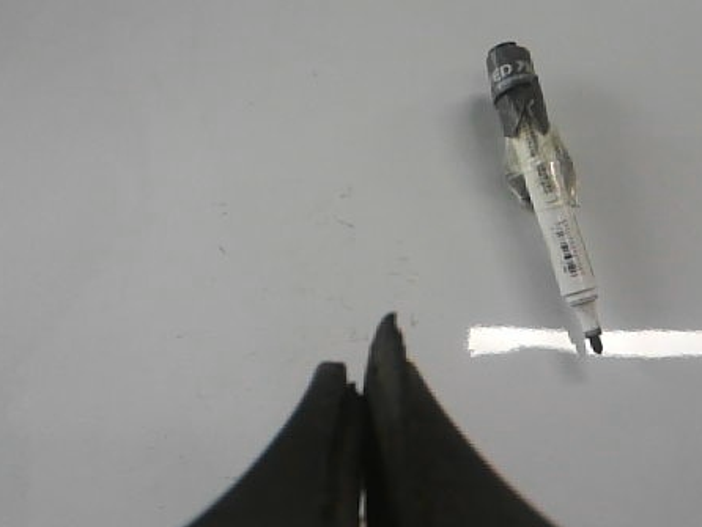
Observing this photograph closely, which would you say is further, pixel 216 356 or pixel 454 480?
pixel 216 356

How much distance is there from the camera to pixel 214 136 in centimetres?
36.2

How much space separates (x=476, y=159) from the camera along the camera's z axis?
0.348 meters

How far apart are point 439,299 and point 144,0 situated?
0.205 m

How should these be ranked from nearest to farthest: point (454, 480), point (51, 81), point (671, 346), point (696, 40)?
point (454, 480) < point (671, 346) < point (696, 40) < point (51, 81)

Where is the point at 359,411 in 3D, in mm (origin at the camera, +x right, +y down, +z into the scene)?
(1, 23, 119)

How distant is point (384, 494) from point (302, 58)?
0.982ft

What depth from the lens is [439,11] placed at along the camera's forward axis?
1.188ft

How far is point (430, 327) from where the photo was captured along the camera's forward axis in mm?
336

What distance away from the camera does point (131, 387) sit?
0.344 metres

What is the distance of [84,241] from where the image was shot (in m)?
0.358

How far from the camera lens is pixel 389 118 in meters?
0.355

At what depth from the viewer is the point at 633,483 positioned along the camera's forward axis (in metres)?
0.317

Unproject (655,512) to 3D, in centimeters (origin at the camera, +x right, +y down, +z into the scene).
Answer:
(12.3, 10.0, 31.5)

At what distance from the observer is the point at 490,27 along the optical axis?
35.8 centimetres

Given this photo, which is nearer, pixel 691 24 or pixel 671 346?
pixel 671 346

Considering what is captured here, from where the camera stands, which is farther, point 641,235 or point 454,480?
point 641,235

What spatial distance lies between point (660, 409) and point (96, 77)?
0.972 feet

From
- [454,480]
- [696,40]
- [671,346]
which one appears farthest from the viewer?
[696,40]

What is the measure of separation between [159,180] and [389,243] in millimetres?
111

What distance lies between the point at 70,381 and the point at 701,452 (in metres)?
0.270

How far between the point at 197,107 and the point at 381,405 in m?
0.284

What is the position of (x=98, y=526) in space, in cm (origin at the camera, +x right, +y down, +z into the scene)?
(-10.6, 11.1, 33.4)
